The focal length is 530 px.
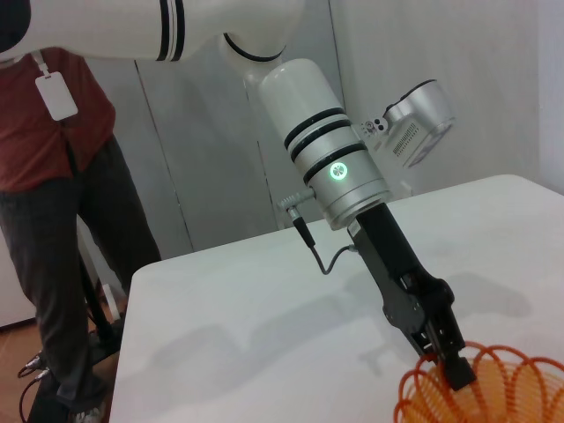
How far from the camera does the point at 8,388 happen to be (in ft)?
6.163

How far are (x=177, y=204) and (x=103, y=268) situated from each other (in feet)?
1.277

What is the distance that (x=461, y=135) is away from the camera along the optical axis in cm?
109.9

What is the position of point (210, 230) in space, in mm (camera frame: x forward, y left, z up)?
(2185, 319, -71)

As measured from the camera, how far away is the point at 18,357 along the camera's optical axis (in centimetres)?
205.3

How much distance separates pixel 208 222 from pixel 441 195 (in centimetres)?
145.6

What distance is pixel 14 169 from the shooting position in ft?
3.978

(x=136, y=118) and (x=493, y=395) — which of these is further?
(x=136, y=118)

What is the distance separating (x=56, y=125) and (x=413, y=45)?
0.840 metres

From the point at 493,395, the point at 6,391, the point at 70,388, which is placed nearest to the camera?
the point at 493,395

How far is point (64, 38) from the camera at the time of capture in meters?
0.386

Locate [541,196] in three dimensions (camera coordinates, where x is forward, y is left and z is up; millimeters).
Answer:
(768, -361, 24)

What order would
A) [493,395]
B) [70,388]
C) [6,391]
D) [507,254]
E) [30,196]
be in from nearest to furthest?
[493,395], [507,254], [30,196], [70,388], [6,391]

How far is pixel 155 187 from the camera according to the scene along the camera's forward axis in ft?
6.872

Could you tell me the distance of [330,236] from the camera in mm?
758

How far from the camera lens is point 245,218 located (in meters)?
2.182

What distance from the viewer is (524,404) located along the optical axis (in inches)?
14.83

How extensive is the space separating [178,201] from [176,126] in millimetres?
302

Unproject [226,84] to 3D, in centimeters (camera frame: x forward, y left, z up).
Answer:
(198.8, 22.7, 48.0)

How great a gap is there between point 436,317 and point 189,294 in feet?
1.185

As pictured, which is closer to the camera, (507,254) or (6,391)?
(507,254)

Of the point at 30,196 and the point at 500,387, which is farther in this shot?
the point at 30,196

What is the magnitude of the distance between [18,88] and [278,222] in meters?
1.229
